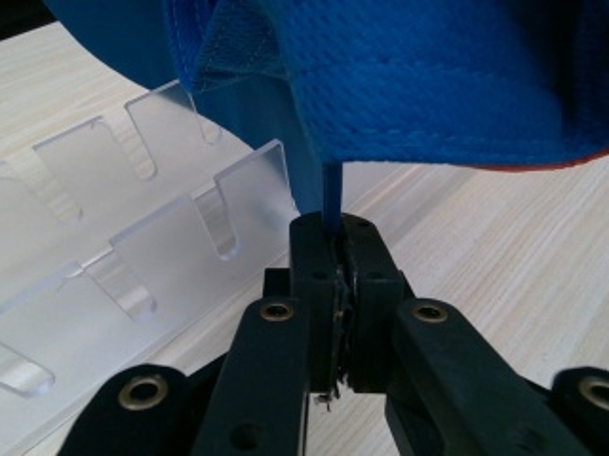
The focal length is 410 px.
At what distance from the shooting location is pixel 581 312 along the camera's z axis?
17.5 centimetres

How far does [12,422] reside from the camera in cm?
13.8

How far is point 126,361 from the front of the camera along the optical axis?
0.534 ft

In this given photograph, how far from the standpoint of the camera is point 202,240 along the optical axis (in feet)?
0.501

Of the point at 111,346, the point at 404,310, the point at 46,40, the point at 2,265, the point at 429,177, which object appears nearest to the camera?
the point at 404,310

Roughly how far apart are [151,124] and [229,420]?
168mm

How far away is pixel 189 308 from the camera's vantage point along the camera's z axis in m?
0.172

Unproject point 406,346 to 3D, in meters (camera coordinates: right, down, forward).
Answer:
(0.017, 0.020, 0.069)

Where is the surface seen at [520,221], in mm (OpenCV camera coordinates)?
(108, -3, 209)

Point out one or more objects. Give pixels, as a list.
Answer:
- cap (463, 86)
- clear slotted rack (82, 276)

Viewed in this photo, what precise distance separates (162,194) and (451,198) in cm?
15.4

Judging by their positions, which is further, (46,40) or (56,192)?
(46,40)

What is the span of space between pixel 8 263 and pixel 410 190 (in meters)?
0.199

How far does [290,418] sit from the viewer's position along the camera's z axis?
5.0cm

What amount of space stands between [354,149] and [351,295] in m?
0.030

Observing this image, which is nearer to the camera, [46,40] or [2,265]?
[2,265]

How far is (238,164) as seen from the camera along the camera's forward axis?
144 millimetres

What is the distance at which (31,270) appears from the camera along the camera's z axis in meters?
0.187
